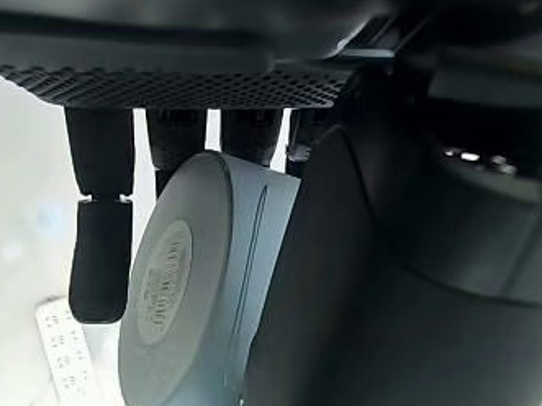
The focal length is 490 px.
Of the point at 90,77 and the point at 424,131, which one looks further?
the point at 90,77

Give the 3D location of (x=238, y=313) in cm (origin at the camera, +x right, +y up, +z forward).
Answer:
(-0.7, -2.3, 10.5)

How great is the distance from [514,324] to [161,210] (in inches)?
3.70

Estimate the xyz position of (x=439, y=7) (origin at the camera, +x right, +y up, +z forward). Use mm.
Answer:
(19, 23, 60)

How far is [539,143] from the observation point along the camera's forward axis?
0.064m

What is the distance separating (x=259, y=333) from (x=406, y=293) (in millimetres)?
33

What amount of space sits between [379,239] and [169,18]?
38mm

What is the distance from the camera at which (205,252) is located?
11.2 cm

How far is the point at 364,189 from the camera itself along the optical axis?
66 millimetres

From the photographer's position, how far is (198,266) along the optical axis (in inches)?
4.41

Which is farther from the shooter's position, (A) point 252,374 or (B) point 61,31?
(A) point 252,374

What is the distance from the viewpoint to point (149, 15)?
0.059 m

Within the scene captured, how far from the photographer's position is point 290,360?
78 millimetres

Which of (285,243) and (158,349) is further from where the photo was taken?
(158,349)

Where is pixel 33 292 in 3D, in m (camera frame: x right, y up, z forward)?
(-0.379, -0.143, 0.756)

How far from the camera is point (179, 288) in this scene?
0.116 m

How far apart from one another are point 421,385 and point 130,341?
8.6cm

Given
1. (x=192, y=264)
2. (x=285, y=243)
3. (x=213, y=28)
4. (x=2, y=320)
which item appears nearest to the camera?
(x=213, y=28)

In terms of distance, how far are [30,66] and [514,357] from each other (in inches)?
3.09

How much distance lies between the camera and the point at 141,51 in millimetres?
66

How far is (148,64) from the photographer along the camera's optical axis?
0.071 metres

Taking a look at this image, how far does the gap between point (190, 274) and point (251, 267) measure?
1.7cm

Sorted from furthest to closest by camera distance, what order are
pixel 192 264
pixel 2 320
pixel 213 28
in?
pixel 2 320 > pixel 192 264 > pixel 213 28
